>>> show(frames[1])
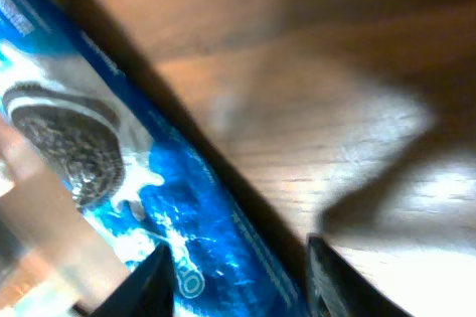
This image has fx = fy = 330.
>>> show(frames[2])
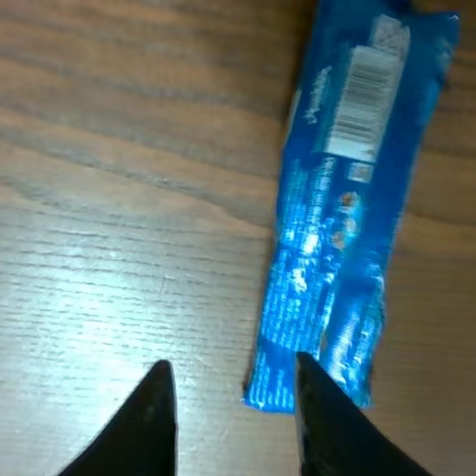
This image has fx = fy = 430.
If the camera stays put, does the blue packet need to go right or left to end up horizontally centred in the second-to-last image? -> right
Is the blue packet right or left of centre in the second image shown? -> right
